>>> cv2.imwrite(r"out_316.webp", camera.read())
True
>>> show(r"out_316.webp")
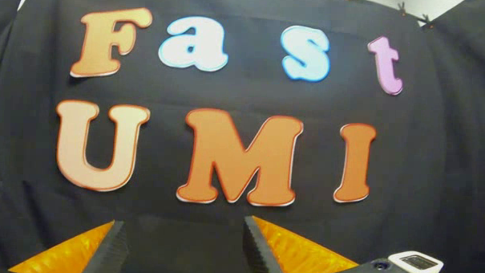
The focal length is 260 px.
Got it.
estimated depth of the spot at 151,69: 60 cm
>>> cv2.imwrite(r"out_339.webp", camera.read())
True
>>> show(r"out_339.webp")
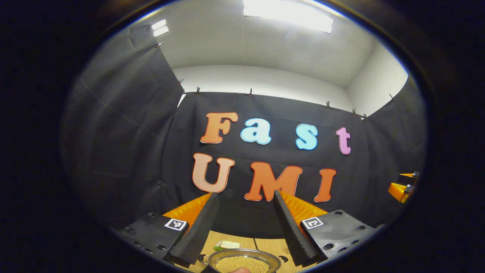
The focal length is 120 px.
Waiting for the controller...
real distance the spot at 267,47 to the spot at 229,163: 219 cm
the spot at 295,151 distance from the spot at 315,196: 39 cm
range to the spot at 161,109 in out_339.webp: 80 cm
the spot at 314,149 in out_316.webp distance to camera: 64 cm
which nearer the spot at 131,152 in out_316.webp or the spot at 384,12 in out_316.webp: the spot at 131,152 in out_316.webp
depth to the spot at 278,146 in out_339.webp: 79 cm
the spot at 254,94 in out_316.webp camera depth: 63 cm
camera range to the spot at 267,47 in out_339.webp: 152 cm
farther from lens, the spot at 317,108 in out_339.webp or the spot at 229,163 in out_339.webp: the spot at 317,108 in out_339.webp
